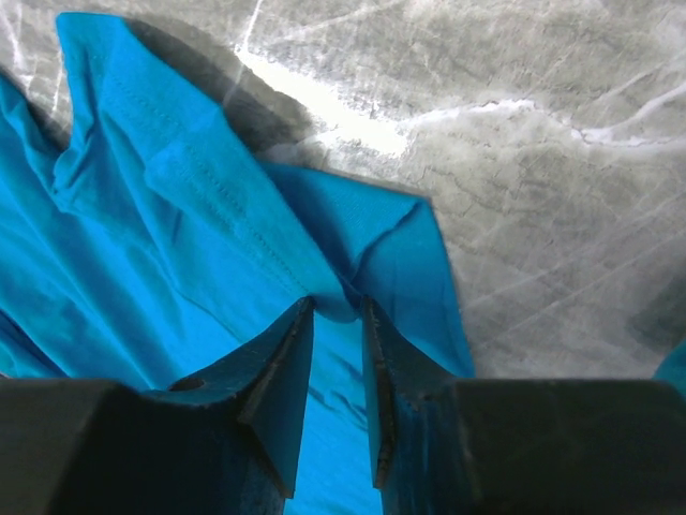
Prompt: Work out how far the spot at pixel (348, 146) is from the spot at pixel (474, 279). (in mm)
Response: 56 mm

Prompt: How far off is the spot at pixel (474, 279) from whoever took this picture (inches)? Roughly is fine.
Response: 5 in

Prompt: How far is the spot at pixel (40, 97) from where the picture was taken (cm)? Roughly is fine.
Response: 19 cm

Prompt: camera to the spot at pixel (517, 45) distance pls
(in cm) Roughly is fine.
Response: 10 cm

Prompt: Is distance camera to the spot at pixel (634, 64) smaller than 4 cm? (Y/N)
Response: N

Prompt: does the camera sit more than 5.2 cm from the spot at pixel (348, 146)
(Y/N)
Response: Y

